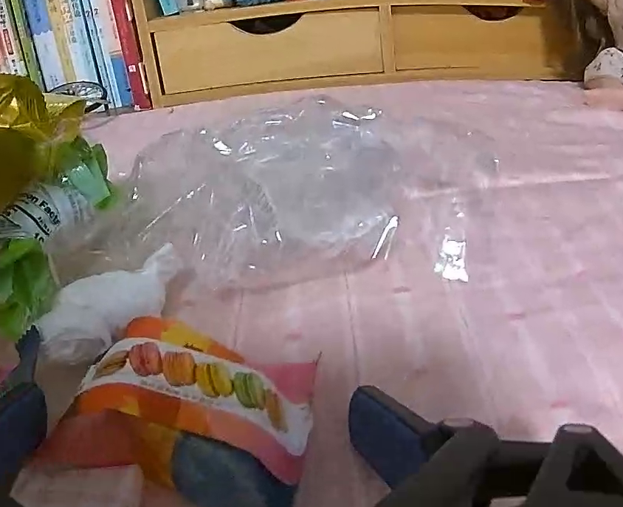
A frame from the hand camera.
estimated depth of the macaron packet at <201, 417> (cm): 13.5
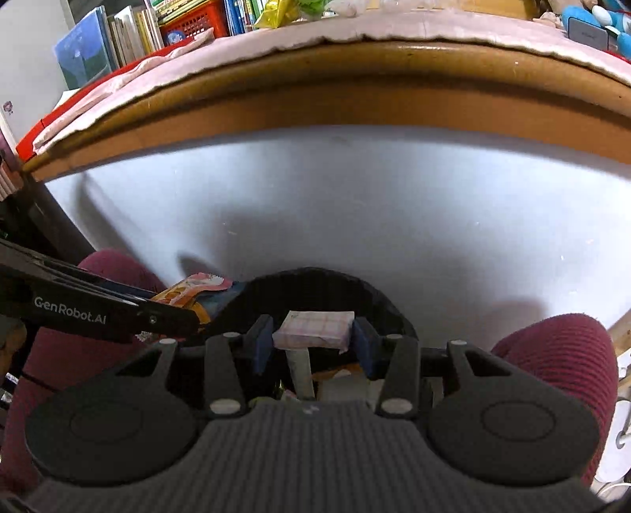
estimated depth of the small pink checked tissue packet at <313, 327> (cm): 13.4
